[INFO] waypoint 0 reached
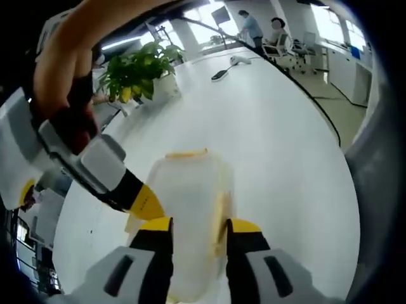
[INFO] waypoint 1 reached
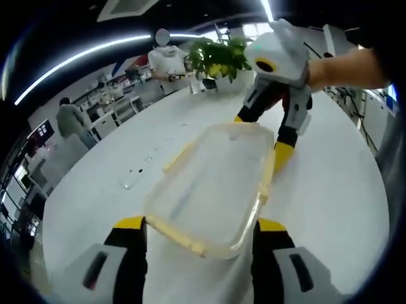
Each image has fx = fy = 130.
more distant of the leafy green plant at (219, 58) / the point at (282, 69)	The leafy green plant at (219, 58).
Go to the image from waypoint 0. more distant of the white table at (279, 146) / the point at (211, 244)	The white table at (279, 146).
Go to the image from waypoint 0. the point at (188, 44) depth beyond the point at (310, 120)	3056 mm.
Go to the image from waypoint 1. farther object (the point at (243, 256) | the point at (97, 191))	The point at (97, 191).
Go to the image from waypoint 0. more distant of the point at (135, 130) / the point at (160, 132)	The point at (135, 130).
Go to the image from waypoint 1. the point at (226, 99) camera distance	537 mm.
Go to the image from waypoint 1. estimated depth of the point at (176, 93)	1032 mm.
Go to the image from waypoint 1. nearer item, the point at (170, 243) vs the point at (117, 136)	The point at (170, 243).
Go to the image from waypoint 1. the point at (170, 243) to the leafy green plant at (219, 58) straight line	628 mm.
